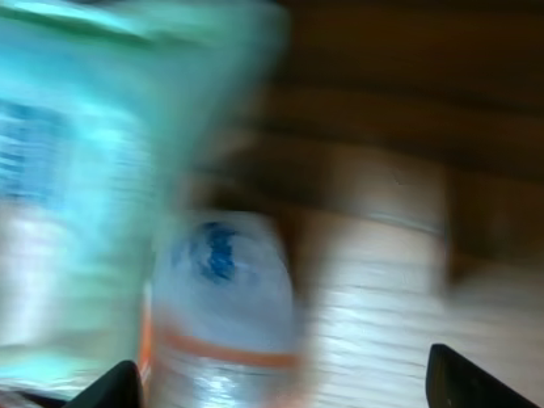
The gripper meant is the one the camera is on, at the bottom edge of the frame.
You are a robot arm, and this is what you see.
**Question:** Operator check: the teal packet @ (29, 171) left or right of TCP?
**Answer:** left

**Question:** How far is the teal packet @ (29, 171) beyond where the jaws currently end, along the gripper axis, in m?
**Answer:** 0.034

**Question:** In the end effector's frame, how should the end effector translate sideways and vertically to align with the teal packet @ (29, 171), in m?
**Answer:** 0.063 to the left, then 0.041 up

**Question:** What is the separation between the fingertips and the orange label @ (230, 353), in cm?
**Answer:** 1.3

